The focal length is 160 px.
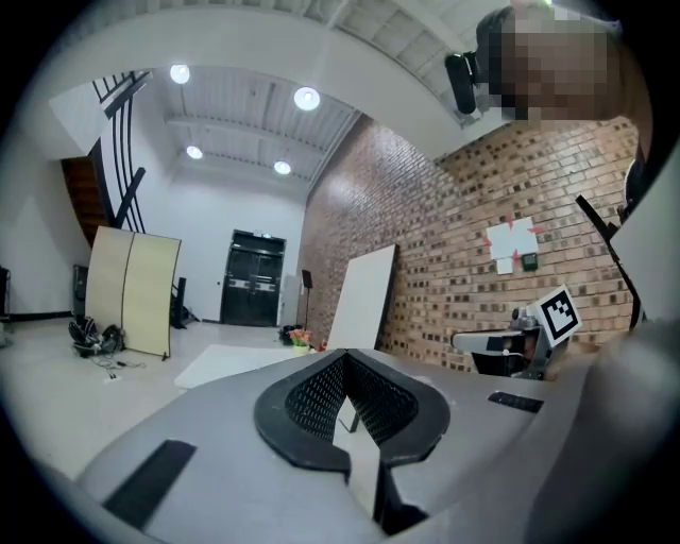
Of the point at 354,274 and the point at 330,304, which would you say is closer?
the point at 354,274

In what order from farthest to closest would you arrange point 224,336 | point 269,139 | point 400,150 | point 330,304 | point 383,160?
point 269,139
point 224,336
point 330,304
point 383,160
point 400,150

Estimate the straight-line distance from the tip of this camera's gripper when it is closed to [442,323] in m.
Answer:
1.247

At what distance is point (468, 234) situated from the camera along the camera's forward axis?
974 millimetres

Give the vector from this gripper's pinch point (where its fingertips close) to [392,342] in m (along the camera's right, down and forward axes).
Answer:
(0.468, 0.653, 1.349)

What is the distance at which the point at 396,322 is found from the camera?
1462mm

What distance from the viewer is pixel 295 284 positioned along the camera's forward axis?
499.2 cm

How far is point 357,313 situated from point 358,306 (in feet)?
0.280

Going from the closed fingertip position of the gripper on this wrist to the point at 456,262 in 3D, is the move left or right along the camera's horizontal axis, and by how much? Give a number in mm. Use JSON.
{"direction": "right", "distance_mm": 816}

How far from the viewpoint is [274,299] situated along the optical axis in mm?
5490

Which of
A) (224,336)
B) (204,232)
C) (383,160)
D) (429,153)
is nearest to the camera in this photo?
(429,153)

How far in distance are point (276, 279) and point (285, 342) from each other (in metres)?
2.666

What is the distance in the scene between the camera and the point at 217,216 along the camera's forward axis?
467.5 centimetres

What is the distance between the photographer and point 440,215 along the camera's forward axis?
1.194 metres

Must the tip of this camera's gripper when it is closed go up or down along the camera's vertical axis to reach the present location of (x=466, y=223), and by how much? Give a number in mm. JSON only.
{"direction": "up", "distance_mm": 399}

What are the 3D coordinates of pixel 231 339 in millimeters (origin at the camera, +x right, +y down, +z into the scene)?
(-2723, 1668, 3240)

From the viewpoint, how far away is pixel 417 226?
1410mm

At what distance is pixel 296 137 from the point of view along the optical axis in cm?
424.8

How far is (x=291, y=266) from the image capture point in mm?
5927

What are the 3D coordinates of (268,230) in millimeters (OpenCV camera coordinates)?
(-2840, -1528, 5614)

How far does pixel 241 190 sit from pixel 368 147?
518.1cm

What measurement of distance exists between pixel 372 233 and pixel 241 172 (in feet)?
20.193

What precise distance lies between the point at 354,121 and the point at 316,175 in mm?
2571

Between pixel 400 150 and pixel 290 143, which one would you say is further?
pixel 290 143

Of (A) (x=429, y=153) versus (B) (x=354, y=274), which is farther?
(B) (x=354, y=274)

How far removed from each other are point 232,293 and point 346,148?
18.412 ft

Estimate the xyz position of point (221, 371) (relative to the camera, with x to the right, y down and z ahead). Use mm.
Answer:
(-630, 520, 628)
